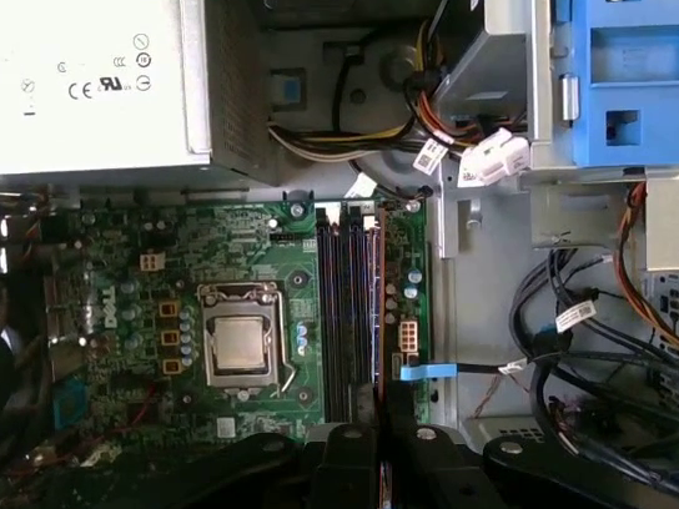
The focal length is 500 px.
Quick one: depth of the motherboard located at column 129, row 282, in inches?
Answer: 12.2 inches
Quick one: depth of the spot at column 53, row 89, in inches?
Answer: 6.4 inches
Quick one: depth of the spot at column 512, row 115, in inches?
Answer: 11.7 inches
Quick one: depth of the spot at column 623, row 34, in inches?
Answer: 6.0 inches
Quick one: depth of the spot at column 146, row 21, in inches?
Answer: 6.3 inches
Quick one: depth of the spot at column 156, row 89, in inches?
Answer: 6.4 inches
